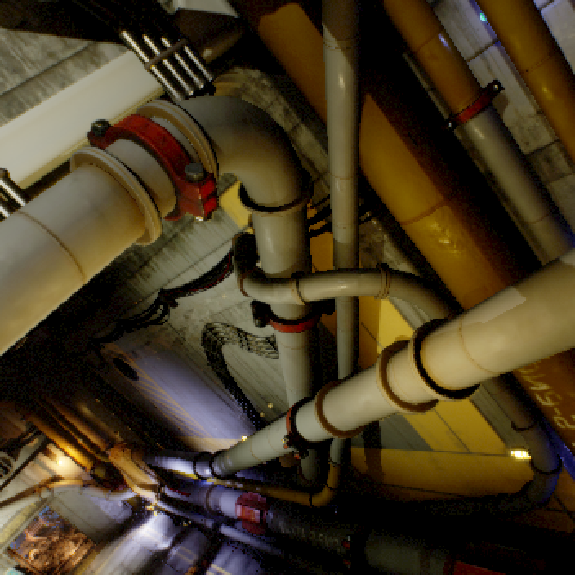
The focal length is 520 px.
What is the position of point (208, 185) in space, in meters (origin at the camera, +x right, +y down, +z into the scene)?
(-0.46, -0.58, 3.16)

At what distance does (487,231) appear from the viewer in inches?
162

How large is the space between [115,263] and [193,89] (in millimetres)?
6073

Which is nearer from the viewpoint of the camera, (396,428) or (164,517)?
(396,428)

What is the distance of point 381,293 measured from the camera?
4.65 meters

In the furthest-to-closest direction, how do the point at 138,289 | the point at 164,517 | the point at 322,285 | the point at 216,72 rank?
the point at 164,517, the point at 138,289, the point at 322,285, the point at 216,72

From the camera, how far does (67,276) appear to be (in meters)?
2.82

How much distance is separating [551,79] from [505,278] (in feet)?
5.06

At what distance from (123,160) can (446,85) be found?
2.21 meters

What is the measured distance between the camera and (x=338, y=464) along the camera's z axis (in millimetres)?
7628

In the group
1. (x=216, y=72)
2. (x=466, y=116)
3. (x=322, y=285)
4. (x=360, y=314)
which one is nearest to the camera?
(x=466, y=116)

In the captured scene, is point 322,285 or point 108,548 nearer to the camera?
point 322,285

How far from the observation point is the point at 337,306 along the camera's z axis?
5452 mm

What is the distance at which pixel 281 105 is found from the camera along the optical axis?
466 centimetres

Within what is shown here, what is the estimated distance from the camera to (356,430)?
5559mm

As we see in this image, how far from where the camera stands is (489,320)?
10.5ft

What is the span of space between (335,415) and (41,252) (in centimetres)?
344

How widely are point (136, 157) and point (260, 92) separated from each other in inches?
75.7

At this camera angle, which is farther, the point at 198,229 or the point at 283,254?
the point at 198,229

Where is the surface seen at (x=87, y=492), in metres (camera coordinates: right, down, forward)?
(-7.15, 7.43, 18.53)

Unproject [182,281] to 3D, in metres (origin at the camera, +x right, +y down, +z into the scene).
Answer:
(-1.63, -0.05, 8.29)

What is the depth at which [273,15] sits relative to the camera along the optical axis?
150 inches

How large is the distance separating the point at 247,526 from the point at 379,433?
610 cm
